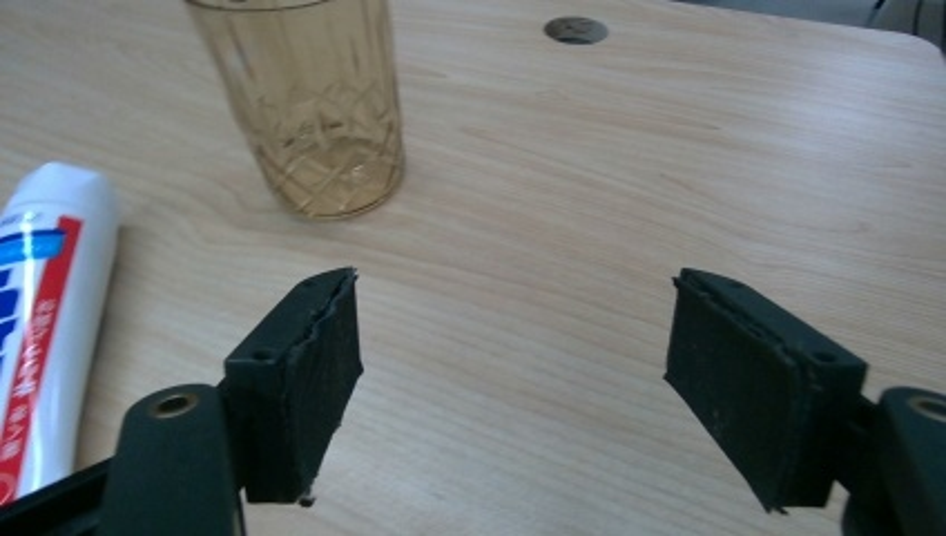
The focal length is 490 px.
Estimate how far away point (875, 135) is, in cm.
27.9
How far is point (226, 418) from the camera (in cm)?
6.3
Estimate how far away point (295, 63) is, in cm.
18.4
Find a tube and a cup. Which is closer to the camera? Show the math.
Tube: at (39, 302), depth: about 17.2 cm
Cup: at (306, 101), depth: about 19.7 cm
Comparison: 17.2 < 19.7
Closer: tube
